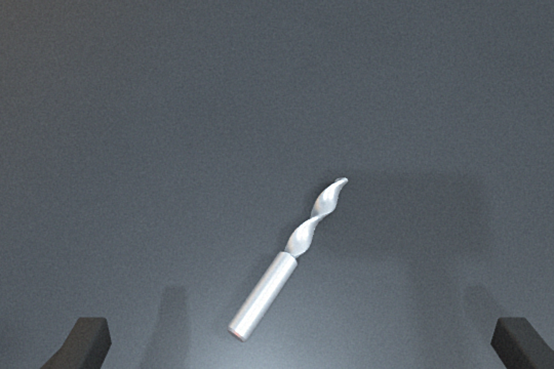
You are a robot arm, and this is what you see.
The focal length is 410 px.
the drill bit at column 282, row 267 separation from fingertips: 5.3 cm
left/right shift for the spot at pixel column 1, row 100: left 15.6 cm
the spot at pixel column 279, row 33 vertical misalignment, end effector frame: up 6.6 cm
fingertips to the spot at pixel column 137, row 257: 9.1 cm
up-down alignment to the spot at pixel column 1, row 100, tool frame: up 3.5 cm
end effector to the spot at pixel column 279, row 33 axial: 19.3 cm
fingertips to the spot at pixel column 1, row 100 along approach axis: 13.6 cm
